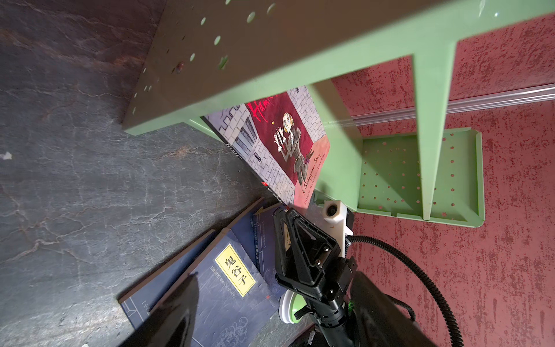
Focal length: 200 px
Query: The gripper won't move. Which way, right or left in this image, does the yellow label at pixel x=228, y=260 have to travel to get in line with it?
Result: Right
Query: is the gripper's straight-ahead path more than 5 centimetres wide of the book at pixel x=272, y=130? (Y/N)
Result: N
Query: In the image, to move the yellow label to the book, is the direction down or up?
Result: Up
